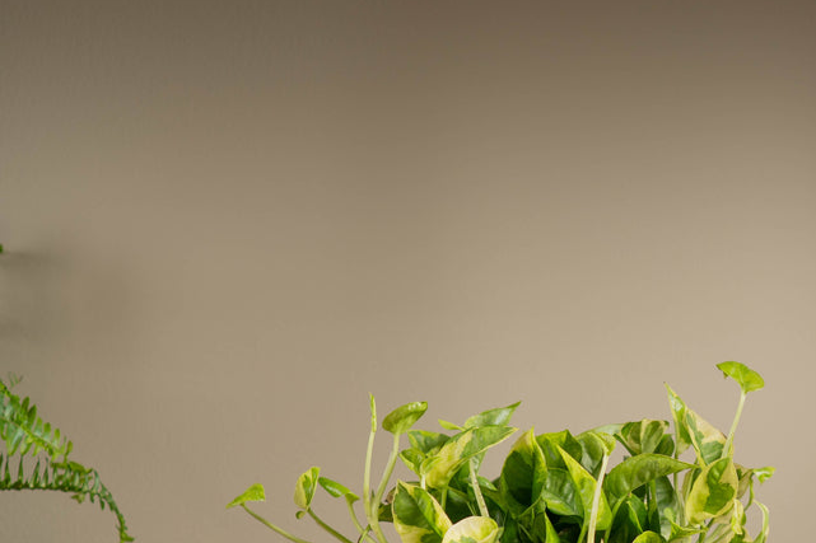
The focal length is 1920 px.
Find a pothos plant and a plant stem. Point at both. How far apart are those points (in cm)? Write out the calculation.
Pothos plant: pixel (537, 510), depth ≈ 114.8 cm
Plant stem: pixel (592, 532), depth ≈ 113.2 cm
Offset in the image plane ≈ 3.5 cm
Depth offset = 114.8 - 113.2 = 1.6 cm
Straight-line distance = sqrt(offset in the image plane^2 + depth offset^2) = sqrt(3.5^2 + 1.6^2) = 3.8 cm
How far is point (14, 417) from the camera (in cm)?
121.6
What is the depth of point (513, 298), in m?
1.368
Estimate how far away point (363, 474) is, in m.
1.369
